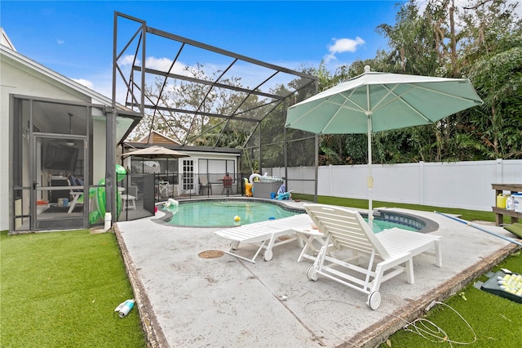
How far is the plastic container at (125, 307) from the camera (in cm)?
234.0
